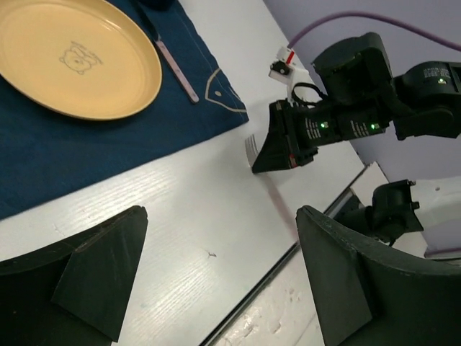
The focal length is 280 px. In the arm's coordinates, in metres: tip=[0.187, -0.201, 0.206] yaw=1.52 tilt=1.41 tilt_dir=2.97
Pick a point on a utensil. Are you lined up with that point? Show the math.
Utensil: at (149, 25)
Spot straight below the gripper: (118, 265)
Error right in the picture ≈ -0.020 m, ignoring height (the point only appears right of the landing spot because of the viewpoint)
Error up in the picture ≈ 0.372 m
Picture right, in the arm's axes = (cos(yaw), sin(yaw)) = (cos(1.52), sin(1.52)) = (0.051, 0.999)
Picture up, in the arm's axes = (-sin(yaw), cos(yaw)) = (-0.999, 0.051)
Move = error right × picture right + error up × picture up = -0.020 × (0.051, 0.999) + 0.372 × (-0.999, 0.051) = (-0.373, -0.001) m
New position = tip + move = (0.187, -0.201) + (-0.373, -0.001) = (-0.186, -0.202) m
Length of the move = √((-0.373)² + (-0.001)²) = 0.373 m
Lined up (within 0.02 m)? 0.373 ≥ 0.02, so no
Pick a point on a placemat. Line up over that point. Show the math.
Placemat: at (55, 154)
Spot straight below the gripper: (118, 265)
Error right in the picture ≈ -0.086 m
Error up in the picture ≈ 0.105 m
Picture right, in the arm's axes = (cos(yaw), sin(yaw)) = (cos(1.52), sin(1.52)) = (0.051, 0.999)
Picture up, in the arm's axes = (-sin(yaw), cos(yaw)) = (-0.999, 0.051)
Move = error right × picture right + error up × picture up = -0.086 × (0.051, 0.999) + 0.105 × (-0.999, 0.051) = (-0.109, -0.081) m
New position = tip + move = (0.187, -0.201) + (-0.109, -0.081) = (0.078, -0.282) m
Length of the move = √((-0.109)² + (-0.081)²) = 0.136 m
Lined up to begin with (within 0.02 m)? 0.136 ≥ 0.02, so no
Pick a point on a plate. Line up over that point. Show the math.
Plate: at (75, 55)
Spot straight below the gripper: (118, 265)
Error right in the picture ≈ -0.099 m
Error up in the picture ≈ 0.244 m
Picture right, in the arm's axes = (cos(yaw), sin(yaw)) = (cos(1.52), sin(1.52)) = (0.051, 0.999)
Picture up, in the arm's axes = (-sin(yaw), cos(yaw)) = (-0.999, 0.051)
Move = error right × picture right + error up × picture up = -0.099 × (0.051, 0.999) + 0.244 × (-0.999, 0.051) = (-0.249, -0.086) m
New position = tip + move = (0.187, -0.201) + (-0.249, -0.086) = (-0.062, -0.287) m
Length of the move = √((-0.249)² + (-0.086)²) = 0.263 m
Lined up to begin with (within 0.02 m)? 0.263 ≥ 0.02, so no
